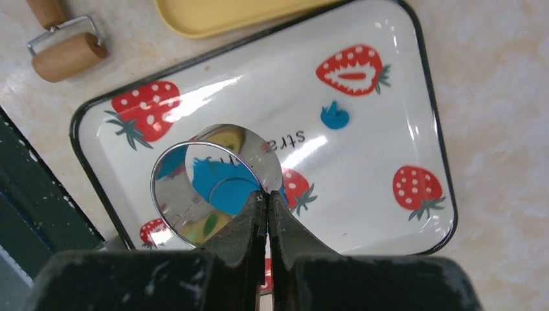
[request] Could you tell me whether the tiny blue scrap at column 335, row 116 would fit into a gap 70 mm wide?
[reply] yes
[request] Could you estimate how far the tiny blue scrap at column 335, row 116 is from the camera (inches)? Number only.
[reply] 10.9
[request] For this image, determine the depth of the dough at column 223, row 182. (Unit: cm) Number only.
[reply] 29.7
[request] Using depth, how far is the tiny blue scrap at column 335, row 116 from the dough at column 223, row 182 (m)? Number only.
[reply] 0.134
